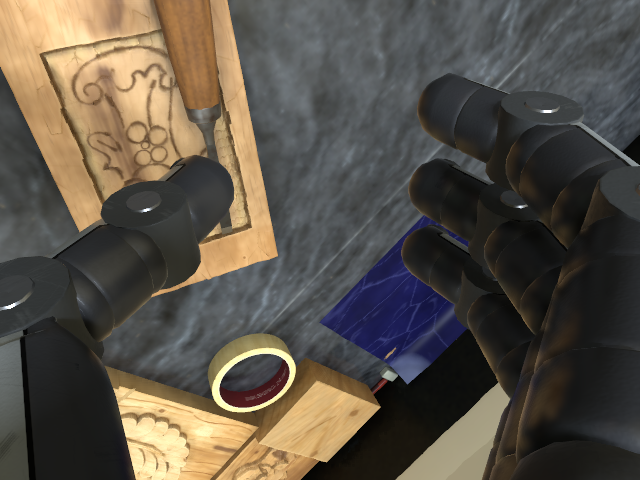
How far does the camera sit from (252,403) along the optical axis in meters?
0.54

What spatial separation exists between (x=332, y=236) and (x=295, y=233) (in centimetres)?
4.1

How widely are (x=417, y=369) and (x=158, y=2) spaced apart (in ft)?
1.65

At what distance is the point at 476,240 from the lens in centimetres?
11.7

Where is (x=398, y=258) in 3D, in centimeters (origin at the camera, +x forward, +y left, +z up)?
(53.6, -8.7, -2.1)

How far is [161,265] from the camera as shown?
0.354 ft

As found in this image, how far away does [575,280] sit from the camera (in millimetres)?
63

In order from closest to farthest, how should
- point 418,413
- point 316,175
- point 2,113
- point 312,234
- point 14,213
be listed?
point 2,113 → point 14,213 → point 316,175 → point 312,234 → point 418,413

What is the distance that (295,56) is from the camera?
0.38m

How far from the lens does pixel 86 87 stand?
1.025ft

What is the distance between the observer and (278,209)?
445mm

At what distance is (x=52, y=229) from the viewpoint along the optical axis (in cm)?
37.5

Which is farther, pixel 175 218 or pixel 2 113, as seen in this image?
pixel 2 113

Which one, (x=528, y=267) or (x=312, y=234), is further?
(x=312, y=234)

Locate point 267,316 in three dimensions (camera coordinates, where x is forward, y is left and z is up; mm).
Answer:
(505, 55, -80)

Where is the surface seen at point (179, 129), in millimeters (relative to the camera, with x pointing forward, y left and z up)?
(348, 101, 80)

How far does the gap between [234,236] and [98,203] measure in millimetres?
108

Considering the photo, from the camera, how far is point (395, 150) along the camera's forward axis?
46.1cm

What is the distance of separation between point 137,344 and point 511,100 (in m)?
0.44

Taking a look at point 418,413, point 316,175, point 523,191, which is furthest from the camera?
point 418,413

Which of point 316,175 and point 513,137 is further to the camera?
point 316,175

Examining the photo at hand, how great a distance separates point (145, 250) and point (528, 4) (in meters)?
0.46

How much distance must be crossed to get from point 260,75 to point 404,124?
0.482 feet
